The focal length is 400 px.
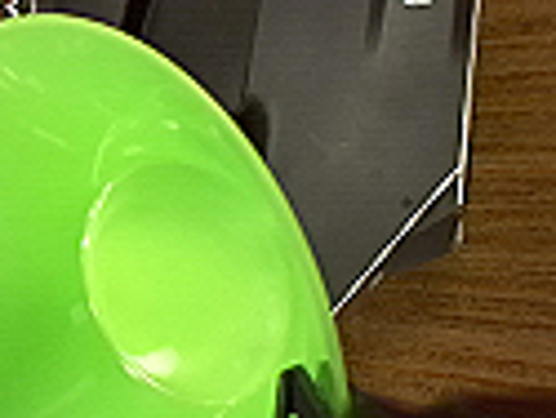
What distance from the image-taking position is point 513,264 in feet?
1.786

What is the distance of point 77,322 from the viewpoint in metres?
0.175

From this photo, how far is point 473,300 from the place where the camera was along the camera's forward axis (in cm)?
58.1

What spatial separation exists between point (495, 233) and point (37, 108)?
0.511 meters

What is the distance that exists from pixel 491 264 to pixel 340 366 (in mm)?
516

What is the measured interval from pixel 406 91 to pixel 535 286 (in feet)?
1.112

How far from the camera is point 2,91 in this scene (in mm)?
136

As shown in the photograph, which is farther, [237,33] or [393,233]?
[237,33]

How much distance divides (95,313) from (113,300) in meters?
0.012

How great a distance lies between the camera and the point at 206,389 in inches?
6.36

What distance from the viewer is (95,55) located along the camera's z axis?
118 millimetres

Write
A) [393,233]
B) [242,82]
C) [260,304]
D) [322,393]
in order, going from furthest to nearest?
1. [242,82]
2. [393,233]
3. [260,304]
4. [322,393]

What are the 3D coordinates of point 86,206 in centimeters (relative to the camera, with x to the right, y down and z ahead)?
(-8.4, -0.1, 17.1)

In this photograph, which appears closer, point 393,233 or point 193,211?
point 193,211

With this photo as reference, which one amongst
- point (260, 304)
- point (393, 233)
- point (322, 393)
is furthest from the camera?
point (393, 233)

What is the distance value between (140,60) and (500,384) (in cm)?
76.5

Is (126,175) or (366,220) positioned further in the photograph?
(366,220)

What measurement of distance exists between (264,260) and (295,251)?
4.6 centimetres

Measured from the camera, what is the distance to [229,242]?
6.02 inches

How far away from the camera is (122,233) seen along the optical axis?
0.168 m

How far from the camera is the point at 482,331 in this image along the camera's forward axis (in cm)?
60.6

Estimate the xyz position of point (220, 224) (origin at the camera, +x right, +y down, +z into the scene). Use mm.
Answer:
(-22, 6, 154)

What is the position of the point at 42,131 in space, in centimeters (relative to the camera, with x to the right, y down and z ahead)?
(-9.2, -3.0, 15.1)
